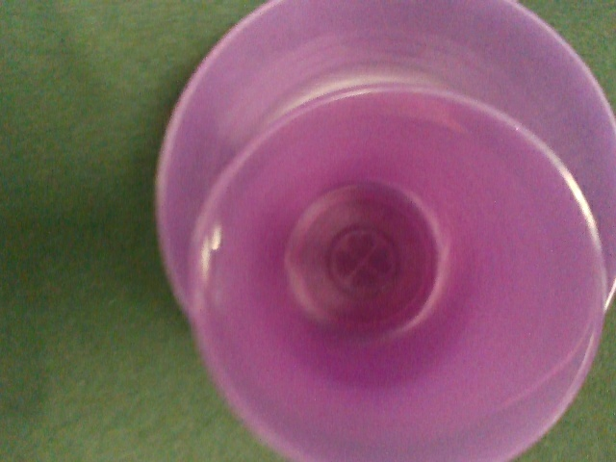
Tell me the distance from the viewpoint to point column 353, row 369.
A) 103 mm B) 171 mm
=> B
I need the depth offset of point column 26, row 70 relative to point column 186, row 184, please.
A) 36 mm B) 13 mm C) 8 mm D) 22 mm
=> A
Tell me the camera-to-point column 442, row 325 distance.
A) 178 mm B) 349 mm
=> A
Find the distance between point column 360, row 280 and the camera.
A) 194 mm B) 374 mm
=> A
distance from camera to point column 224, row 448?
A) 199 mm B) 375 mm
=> A
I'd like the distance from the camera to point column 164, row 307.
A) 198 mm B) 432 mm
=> A
